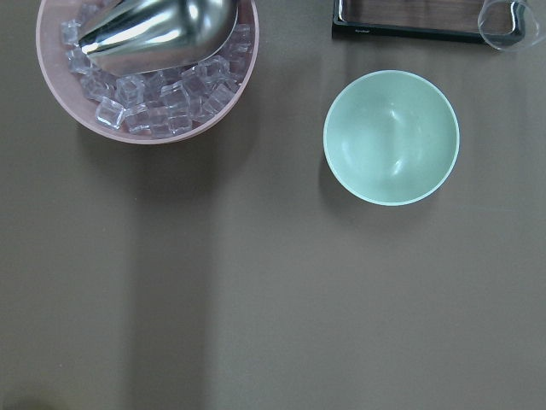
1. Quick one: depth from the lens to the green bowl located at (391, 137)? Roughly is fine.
It's about 44 cm away.
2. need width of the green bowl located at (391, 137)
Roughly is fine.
13 cm
